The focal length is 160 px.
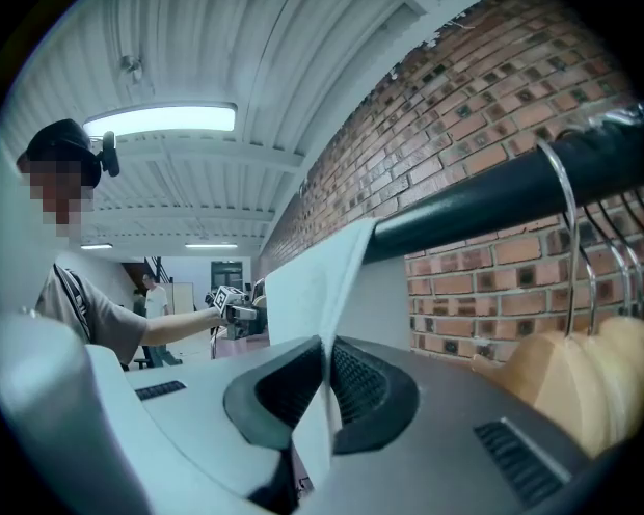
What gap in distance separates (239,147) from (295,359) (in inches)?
71.59

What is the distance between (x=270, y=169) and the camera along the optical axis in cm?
175.0

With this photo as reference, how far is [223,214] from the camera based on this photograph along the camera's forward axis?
2492 millimetres

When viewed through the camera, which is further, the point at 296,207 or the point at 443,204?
the point at 296,207

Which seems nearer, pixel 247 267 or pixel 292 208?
pixel 292 208

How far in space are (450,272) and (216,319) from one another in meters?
0.688

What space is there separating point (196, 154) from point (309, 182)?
1.111m

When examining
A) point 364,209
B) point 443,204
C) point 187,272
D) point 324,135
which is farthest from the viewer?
point 187,272

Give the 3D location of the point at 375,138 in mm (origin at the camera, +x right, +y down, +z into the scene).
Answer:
(239, -538, 589)

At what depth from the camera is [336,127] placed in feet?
2.857

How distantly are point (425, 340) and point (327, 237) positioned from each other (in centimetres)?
74.4

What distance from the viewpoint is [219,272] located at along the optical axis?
4.918 metres

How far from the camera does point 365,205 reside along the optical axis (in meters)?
0.675

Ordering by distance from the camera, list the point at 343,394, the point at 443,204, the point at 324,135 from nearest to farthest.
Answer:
the point at 443,204 < the point at 343,394 < the point at 324,135

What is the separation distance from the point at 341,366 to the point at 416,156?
0.627m

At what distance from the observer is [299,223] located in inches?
55.74

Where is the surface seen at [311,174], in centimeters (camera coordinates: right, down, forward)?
(-9.1, -68.4, 121.0)

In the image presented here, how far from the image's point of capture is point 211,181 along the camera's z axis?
174.5 centimetres

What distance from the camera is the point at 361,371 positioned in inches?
2.83

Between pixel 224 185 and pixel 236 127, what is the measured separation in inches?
39.86

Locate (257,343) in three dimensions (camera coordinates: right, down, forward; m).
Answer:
(-0.226, 0.297, 0.483)

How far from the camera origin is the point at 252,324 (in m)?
0.418

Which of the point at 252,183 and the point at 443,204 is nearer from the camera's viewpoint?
the point at 443,204
